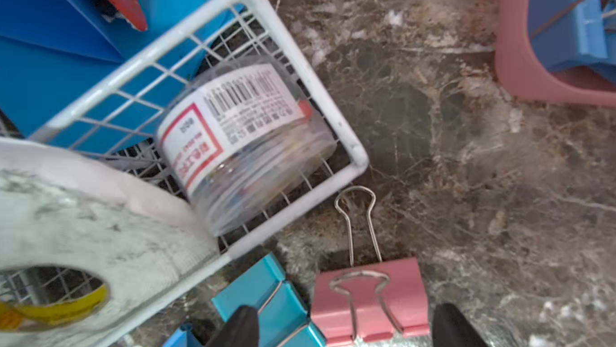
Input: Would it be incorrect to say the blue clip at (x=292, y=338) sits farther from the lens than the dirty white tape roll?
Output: no
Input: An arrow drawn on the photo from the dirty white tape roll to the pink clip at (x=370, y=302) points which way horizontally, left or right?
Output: right
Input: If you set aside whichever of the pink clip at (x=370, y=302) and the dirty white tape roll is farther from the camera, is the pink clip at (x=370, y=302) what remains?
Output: no
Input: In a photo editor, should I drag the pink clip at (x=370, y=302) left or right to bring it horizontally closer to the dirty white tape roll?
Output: left
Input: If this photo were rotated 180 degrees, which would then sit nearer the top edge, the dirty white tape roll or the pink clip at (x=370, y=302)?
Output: the pink clip
